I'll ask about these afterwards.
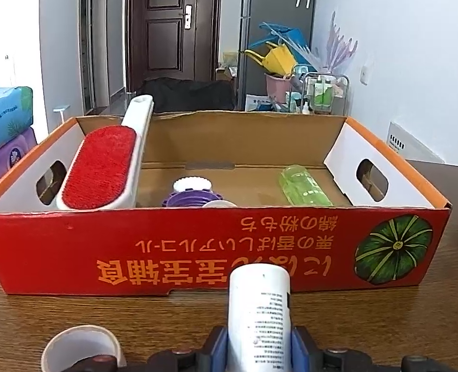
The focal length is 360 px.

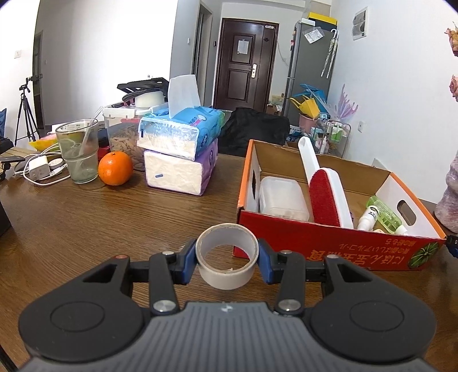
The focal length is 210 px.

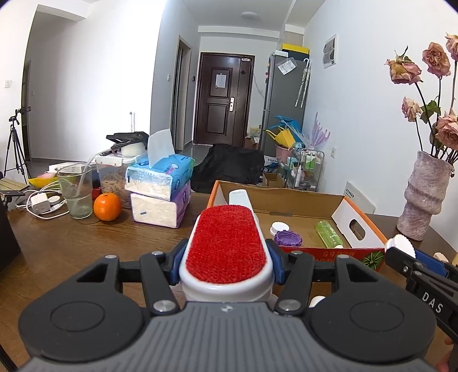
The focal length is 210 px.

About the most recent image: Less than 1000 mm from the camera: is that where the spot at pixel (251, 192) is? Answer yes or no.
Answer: Yes
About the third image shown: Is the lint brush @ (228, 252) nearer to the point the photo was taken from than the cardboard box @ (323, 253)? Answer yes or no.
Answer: Yes
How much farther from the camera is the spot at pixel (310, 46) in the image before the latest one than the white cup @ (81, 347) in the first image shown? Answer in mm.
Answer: 2001 mm
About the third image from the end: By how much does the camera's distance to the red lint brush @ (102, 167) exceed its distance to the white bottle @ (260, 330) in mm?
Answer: 136 mm
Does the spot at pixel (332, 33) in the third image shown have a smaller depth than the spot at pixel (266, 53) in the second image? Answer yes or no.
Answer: Yes
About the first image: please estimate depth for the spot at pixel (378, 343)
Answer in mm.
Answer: 200 mm
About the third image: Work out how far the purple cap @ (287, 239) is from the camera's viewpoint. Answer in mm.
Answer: 389 mm
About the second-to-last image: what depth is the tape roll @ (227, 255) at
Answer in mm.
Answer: 250 mm
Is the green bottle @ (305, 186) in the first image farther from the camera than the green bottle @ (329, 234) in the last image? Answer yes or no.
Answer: No
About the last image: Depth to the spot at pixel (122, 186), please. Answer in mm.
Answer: 446 mm
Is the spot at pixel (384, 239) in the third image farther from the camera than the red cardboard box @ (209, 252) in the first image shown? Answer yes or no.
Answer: Yes
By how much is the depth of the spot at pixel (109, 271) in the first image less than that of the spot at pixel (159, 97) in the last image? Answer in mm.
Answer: 2439 mm
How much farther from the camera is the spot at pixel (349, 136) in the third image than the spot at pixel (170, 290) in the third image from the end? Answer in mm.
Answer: 1212 mm
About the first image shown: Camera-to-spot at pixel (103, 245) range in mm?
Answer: 214 mm
